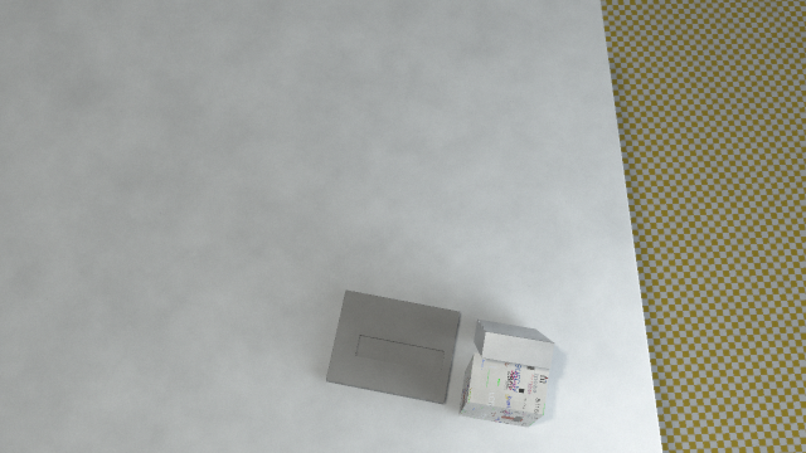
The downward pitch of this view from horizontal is 70°.
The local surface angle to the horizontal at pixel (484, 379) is 0°.
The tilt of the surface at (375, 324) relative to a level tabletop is 0°.
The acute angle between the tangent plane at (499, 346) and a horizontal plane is 19°.
